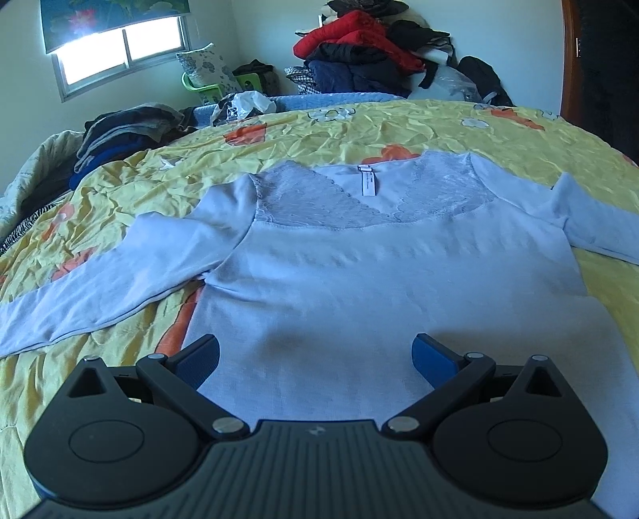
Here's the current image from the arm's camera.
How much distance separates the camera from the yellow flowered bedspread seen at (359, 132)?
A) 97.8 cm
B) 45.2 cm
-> B
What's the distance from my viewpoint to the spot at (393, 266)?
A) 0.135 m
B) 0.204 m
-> B
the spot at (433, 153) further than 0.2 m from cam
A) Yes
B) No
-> A
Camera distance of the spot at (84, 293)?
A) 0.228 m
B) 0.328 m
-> A
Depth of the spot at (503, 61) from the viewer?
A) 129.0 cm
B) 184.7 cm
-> A
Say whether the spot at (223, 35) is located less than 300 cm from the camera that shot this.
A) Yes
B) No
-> A
